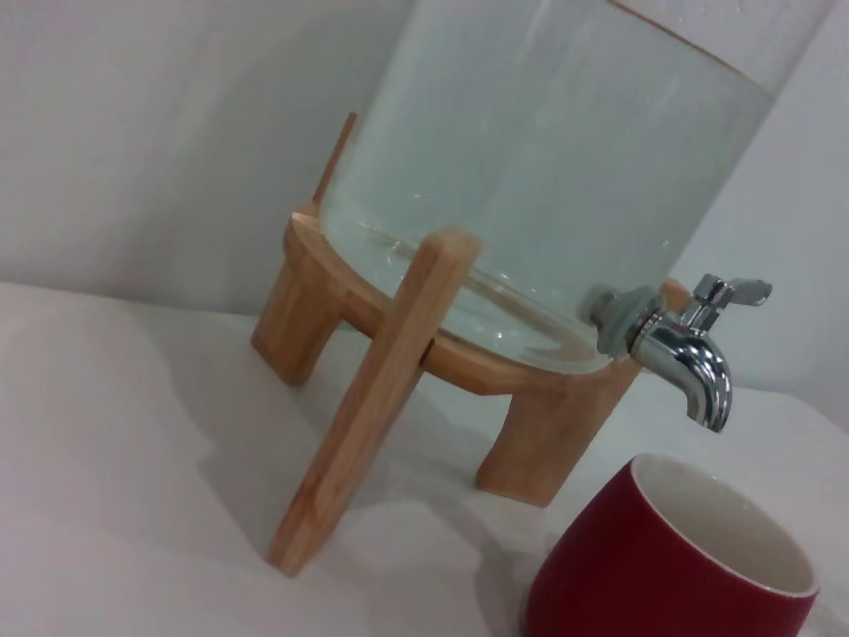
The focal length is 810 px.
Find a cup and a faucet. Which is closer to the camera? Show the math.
Cup: at (670, 564), depth ≈ 26.0 cm
Faucet: at (678, 352), depth ≈ 29.3 cm
Compare the depths: 26.0 < 29.3
Answer: cup
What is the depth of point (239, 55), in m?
0.380
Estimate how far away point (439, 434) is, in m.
0.434
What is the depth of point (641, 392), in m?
0.660
